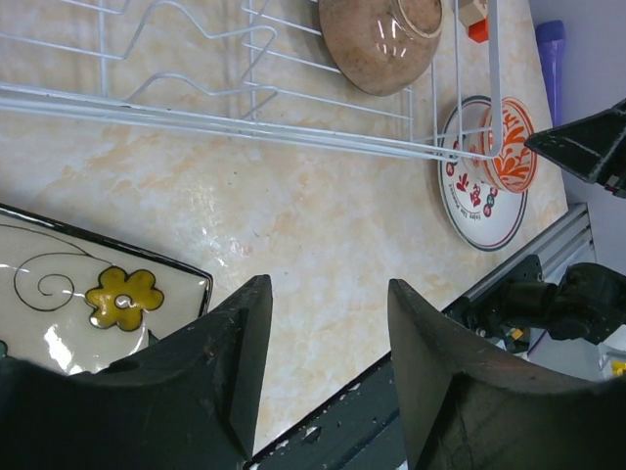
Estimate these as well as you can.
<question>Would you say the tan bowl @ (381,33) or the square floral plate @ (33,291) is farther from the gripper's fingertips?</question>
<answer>The tan bowl</answer>
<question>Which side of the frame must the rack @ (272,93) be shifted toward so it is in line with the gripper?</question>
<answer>Right</answer>
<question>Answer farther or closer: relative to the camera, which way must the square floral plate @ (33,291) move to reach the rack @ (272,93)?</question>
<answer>Farther</answer>
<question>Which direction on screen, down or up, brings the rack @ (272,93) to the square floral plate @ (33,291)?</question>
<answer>Down</answer>
